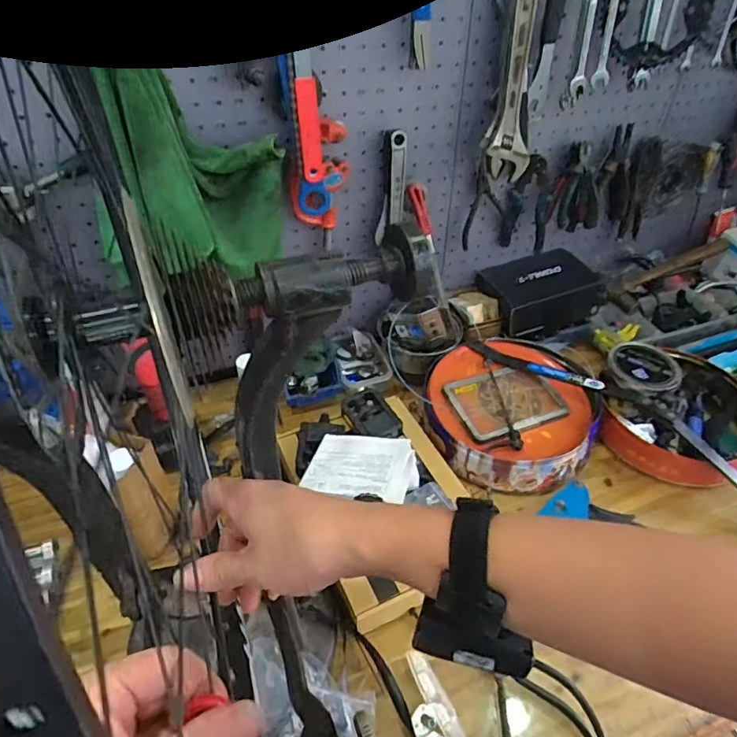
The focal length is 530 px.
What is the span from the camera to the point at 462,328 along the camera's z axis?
0.99 meters

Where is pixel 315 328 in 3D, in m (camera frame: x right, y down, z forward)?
(-0.040, -0.030, 0.397)

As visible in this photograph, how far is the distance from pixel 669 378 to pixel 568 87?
51.9 centimetres

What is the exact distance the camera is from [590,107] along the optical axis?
93.3 centimetres

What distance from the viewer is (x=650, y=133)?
0.98m

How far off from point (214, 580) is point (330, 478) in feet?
1.32

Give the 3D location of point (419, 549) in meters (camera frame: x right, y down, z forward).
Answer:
(0.027, 0.098, 0.286)

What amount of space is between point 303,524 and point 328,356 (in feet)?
2.19

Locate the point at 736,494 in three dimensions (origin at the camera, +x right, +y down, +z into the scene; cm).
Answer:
(56.9, 19.4, 79.9)

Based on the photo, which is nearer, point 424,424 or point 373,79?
point 373,79

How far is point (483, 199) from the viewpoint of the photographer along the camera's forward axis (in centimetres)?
98.0

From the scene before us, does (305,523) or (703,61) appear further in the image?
(703,61)

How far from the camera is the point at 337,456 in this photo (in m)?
0.77

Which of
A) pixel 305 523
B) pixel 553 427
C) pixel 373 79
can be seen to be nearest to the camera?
pixel 305 523

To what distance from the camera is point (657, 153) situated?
1.01m

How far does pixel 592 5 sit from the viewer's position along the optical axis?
74.9cm

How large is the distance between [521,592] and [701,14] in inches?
37.04

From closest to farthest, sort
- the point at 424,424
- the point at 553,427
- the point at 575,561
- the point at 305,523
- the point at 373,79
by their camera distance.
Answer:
the point at 575,561, the point at 305,523, the point at 373,79, the point at 553,427, the point at 424,424

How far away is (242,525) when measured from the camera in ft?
1.11

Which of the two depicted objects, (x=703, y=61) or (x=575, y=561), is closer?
(x=575, y=561)

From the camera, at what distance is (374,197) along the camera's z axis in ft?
2.92

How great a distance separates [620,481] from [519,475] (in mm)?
201

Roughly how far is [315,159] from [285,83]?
10.5cm
